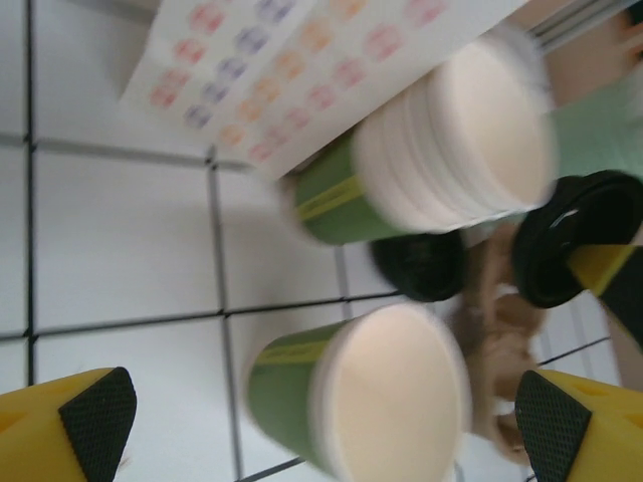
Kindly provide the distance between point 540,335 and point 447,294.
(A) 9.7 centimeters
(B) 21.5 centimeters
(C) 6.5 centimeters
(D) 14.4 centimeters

B

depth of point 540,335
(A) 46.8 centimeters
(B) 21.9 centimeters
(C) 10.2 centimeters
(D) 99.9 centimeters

A

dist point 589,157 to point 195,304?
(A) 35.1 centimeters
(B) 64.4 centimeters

A

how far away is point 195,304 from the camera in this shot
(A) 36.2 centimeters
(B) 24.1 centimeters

B

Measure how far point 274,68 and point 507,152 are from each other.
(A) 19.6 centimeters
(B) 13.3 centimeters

B

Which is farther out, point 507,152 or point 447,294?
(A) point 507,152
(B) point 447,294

B

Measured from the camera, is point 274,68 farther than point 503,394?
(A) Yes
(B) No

B

